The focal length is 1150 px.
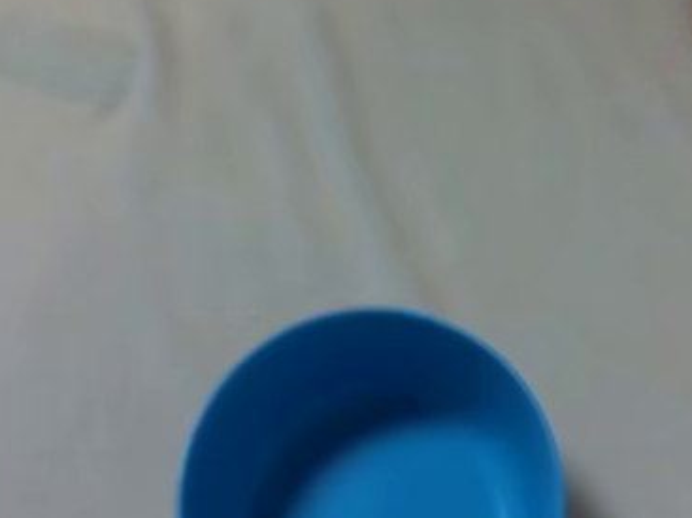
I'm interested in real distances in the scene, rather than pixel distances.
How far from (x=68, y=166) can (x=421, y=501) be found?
7.34 inches

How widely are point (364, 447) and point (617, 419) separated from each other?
8.9 cm

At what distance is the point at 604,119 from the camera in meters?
0.45

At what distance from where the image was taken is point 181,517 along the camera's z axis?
1.105 ft

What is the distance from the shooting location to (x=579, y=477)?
39.3cm

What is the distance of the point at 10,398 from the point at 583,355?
0.665 ft

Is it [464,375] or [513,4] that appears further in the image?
[513,4]

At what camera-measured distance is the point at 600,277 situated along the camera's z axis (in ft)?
1.38

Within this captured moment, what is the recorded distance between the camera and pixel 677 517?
1.269 feet

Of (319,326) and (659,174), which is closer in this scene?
(319,326)

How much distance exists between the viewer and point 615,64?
1.498 ft

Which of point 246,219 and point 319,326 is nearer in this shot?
point 319,326

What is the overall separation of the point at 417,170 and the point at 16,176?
6.05 inches

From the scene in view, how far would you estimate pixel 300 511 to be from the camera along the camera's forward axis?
38.8 cm

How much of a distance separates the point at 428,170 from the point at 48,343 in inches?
6.06

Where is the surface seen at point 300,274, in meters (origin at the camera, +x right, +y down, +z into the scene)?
(-0.017, 0.006, 0.427)

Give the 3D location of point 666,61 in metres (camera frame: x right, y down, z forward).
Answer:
(0.129, -0.080, 0.456)

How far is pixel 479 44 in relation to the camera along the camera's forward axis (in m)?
0.46

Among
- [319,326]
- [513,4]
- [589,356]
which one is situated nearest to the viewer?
[319,326]

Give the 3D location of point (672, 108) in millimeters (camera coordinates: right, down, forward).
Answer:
(129, -60, 448)

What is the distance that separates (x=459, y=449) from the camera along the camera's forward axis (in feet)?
1.29

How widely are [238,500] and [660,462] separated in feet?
0.47

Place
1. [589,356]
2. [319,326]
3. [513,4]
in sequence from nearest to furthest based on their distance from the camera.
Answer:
1. [319,326]
2. [589,356]
3. [513,4]
